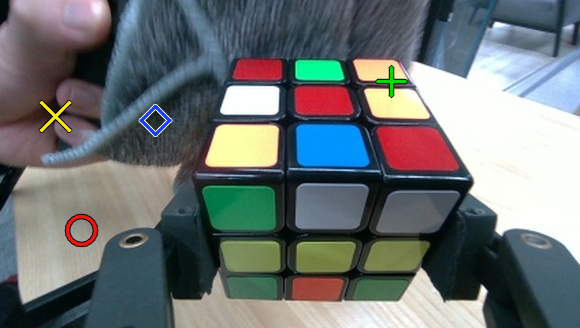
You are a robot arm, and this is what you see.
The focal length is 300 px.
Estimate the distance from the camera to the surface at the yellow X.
The photo places the surface at the yellow X at a depth of 17.0 cm.

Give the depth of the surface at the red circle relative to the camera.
Seen from the camera, the surface at the red circle lies at a depth of 23.8 cm.

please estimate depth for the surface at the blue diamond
The z-distance from the camera to the surface at the blue diamond is 12.3 cm.

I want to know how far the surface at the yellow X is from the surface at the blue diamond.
The Euclidean distance from the surface at the yellow X to the surface at the blue diamond measures 9.2 cm.

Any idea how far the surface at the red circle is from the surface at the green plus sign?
As the crow flies, the surface at the red circle to the surface at the green plus sign is 26.0 cm.

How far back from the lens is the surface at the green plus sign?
The range from the camera to the surface at the green plus sign is 8.8 cm.

